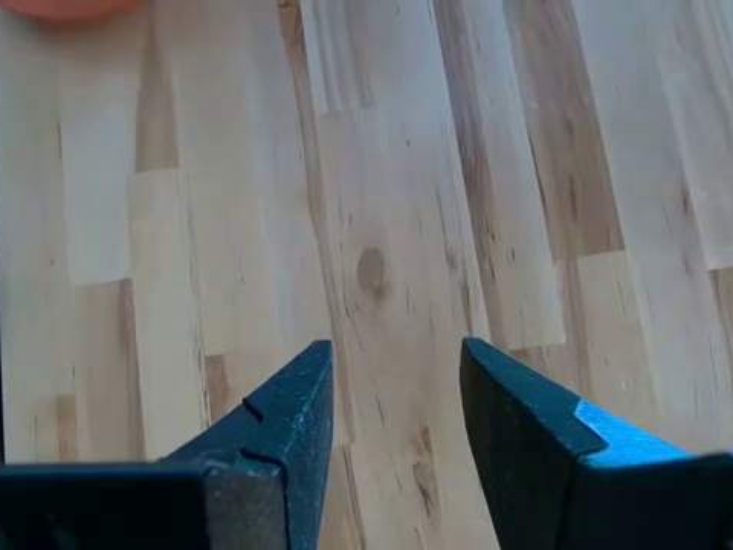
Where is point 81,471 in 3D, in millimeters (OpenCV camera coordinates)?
(-20, 14, 34)

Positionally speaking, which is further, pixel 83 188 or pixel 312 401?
pixel 83 188

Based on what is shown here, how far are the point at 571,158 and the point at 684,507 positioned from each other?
11.70 inches

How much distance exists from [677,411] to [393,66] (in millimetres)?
272

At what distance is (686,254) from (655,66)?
120 mm

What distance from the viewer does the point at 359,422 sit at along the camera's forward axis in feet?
0.979

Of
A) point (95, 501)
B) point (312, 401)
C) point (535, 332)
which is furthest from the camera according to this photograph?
point (535, 332)

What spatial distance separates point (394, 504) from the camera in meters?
0.291

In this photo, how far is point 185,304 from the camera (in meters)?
0.314

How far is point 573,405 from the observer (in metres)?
0.076

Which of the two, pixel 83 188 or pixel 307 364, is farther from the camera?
pixel 83 188

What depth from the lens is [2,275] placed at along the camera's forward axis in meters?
0.324

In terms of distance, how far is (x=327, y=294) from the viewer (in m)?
0.309

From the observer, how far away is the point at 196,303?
0.314 metres

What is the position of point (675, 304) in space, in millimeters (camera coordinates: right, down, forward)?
(182, 18, 295)

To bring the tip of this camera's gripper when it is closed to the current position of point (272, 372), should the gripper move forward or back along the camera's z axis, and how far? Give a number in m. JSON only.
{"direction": "forward", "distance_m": 0.196}

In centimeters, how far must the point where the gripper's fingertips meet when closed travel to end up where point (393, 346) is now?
19.5

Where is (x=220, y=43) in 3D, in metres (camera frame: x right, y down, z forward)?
(-0.100, -0.158, 0.335)

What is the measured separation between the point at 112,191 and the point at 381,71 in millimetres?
196

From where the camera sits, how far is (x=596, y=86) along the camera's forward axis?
0.315m

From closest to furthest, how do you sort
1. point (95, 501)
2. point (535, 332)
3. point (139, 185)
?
point (95, 501)
point (535, 332)
point (139, 185)

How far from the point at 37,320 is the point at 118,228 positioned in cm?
8.1

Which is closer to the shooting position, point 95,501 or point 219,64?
point 95,501

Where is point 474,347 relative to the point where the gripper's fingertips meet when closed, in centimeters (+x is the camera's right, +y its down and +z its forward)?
(1.4, -0.4, -0.8)

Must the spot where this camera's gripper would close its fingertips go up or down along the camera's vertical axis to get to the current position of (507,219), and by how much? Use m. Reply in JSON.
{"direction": "up", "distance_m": 0.053}

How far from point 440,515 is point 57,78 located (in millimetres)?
385

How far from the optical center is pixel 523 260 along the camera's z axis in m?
0.304
